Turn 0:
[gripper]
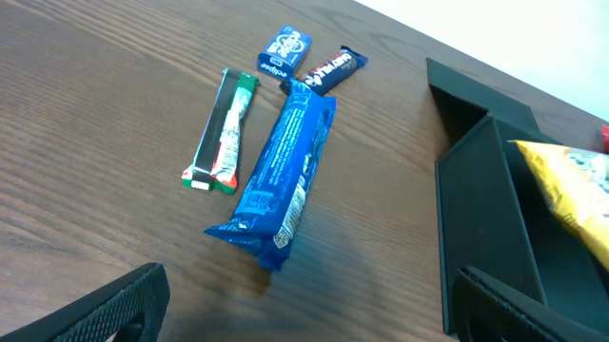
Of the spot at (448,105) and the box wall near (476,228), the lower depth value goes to the box wall near (476,228).
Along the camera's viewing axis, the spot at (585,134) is 54.1 centimetres out.
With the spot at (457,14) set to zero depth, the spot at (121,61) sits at -26.2 centimetres.
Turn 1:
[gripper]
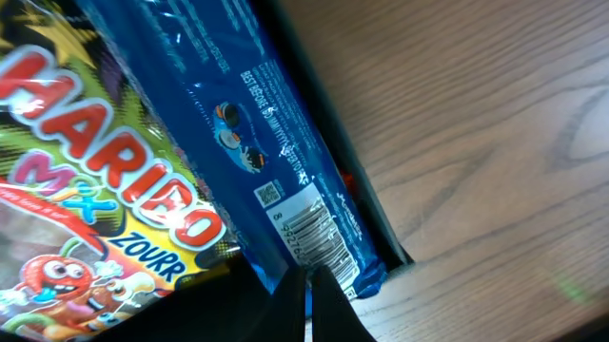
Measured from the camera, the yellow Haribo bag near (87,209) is 11.7 centimetres away.
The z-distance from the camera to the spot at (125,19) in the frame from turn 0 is 31.2 centimetres.
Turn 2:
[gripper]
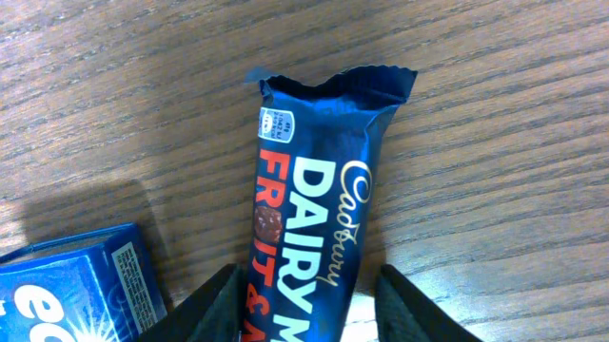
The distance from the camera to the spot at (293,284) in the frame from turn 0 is 21.3 centimetres.
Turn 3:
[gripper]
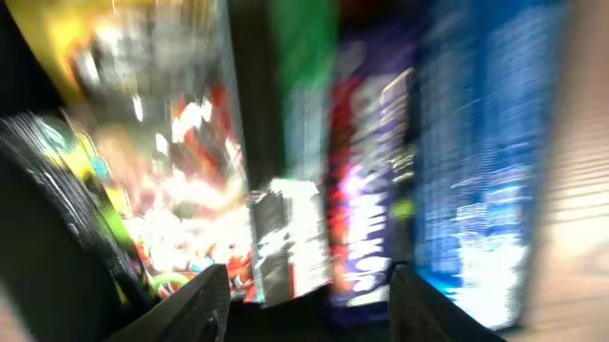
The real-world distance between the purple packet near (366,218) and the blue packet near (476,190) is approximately 4.2 centimetres.
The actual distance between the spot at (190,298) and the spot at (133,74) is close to 9.6 centimetres.
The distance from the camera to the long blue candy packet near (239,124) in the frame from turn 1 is 8.6 centimetres.
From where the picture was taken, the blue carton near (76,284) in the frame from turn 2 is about 7.5 centimetres away.
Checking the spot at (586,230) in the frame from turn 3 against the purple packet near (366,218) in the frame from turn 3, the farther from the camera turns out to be the spot at (586,230) in the frame from turn 3.
